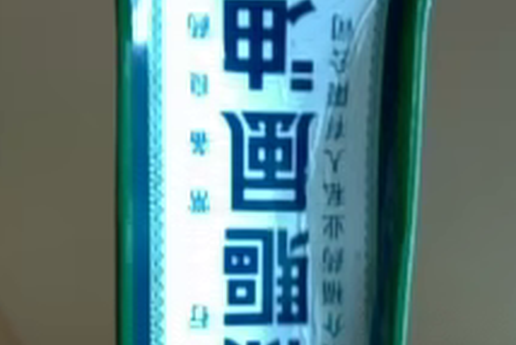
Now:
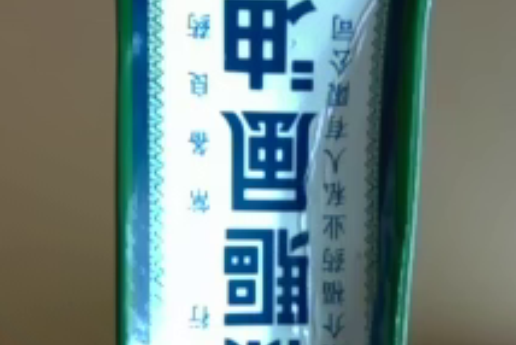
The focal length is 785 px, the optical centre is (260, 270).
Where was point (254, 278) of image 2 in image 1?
moved
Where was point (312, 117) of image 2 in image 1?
moved
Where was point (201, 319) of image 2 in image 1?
moved
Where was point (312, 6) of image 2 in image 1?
moved
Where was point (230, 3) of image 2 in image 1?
moved
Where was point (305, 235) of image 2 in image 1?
moved
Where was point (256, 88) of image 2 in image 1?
moved
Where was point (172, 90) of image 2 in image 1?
moved
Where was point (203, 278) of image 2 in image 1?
moved
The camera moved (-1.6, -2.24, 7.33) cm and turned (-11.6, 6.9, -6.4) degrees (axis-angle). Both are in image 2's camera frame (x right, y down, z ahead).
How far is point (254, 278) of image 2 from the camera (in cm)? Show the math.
Match in image 1: it moved, so can't triangulate
Depth ≈ 7.3 cm
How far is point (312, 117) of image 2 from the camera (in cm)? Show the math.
Match in image 1: it moved, so can't triangulate
Depth ≈ 7.1 cm
